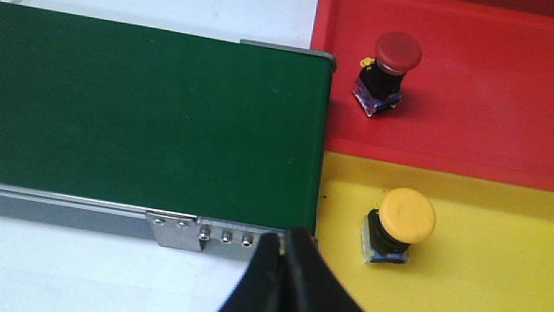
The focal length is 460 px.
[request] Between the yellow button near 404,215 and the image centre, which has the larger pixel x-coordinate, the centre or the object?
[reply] The object.
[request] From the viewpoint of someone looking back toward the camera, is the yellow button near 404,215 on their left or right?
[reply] Left.
